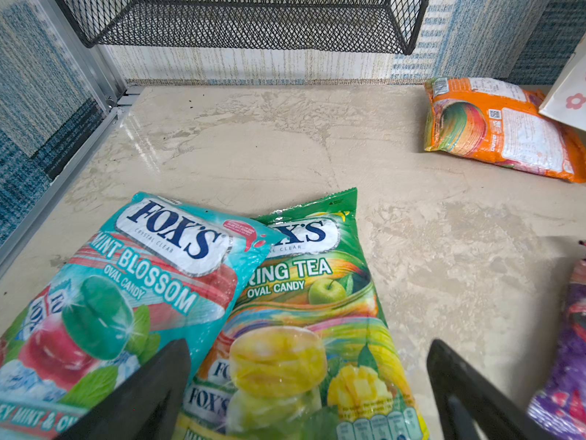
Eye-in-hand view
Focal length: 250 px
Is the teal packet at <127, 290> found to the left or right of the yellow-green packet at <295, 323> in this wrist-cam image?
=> Left.
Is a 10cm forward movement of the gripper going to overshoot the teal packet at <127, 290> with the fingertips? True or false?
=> True.
